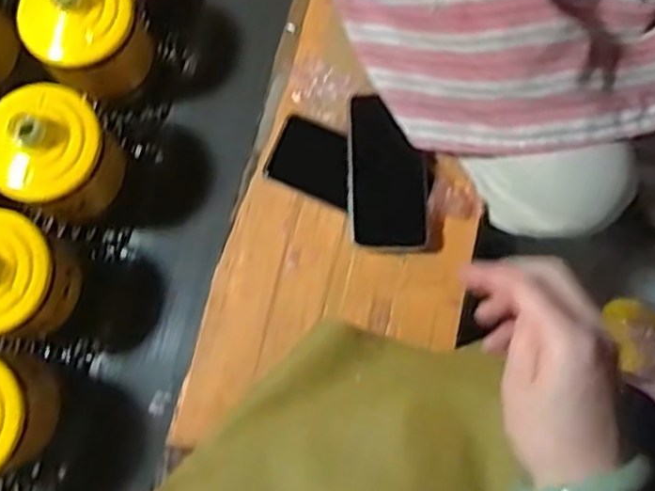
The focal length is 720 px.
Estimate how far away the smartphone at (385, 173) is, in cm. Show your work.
Edge pixels: (378, 97), (378, 251)
Physical span parallel to the image plane ≈ 15.0 cm
Span in the image = 251 - 97 = 154 px
Depth = focal length · physical span / span in the image = 720 · 15.0 / 154 = 70.1 cm
